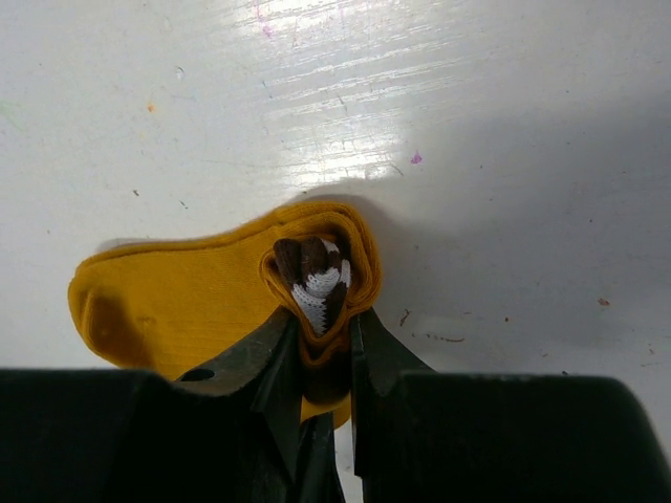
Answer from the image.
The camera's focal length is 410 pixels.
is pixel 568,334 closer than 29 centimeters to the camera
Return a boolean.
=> true
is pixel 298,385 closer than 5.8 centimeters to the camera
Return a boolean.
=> false
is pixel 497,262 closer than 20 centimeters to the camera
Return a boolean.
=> true
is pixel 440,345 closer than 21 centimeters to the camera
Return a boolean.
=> true
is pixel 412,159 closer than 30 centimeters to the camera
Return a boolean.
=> true
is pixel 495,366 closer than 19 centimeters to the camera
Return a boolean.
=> true
